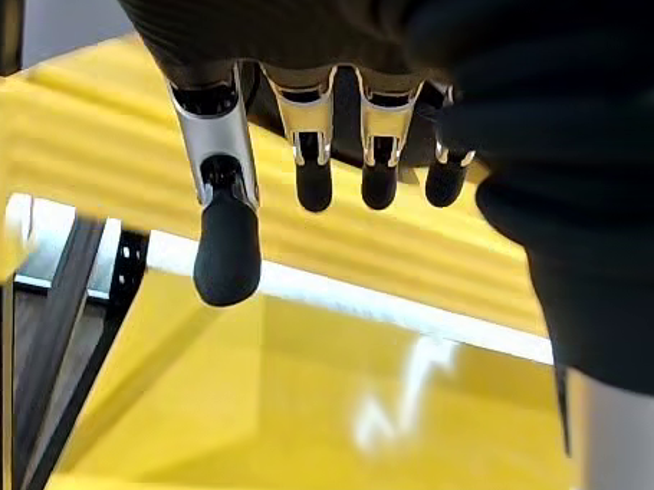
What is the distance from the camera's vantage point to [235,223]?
0.110m

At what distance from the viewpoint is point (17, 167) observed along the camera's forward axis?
15.8cm

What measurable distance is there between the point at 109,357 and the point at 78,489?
0.149 m

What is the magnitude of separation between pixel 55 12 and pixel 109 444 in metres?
0.368

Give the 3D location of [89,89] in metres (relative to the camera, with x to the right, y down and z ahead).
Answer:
(-0.075, -0.048, 0.152)

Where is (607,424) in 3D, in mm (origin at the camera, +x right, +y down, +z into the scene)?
(39, 25, 59)

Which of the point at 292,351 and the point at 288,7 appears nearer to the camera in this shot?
the point at 288,7

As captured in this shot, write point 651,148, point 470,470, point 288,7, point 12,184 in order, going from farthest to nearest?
point 470,470
point 12,184
point 288,7
point 651,148

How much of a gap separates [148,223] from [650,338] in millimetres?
155

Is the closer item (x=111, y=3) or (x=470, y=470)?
(x=111, y=3)

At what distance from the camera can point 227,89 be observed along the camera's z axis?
106 millimetres

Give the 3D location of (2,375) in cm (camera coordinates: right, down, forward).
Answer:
(-15.8, 6.4, 21.7)

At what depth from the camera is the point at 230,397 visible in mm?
494

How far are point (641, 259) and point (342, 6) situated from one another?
0.172ft

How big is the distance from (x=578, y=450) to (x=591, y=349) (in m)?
0.020

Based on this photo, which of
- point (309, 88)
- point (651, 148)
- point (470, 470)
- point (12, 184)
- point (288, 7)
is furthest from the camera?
point (470, 470)

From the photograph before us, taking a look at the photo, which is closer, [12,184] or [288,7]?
[288,7]

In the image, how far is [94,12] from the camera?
0.489 ft

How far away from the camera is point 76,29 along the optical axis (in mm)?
150

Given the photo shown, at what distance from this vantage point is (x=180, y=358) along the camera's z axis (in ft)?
1.680

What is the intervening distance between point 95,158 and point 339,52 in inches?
4.21

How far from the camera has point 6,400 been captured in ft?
0.741

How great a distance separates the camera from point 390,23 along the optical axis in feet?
0.215
